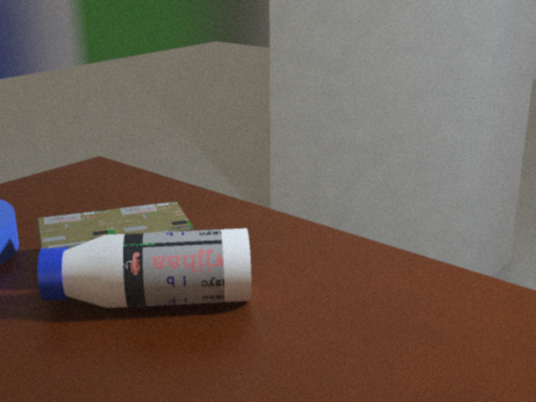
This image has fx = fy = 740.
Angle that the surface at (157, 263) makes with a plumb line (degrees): 34
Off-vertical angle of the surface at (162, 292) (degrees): 15
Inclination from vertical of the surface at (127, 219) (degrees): 90
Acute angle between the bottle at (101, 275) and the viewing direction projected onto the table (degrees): 84
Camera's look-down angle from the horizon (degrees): 20
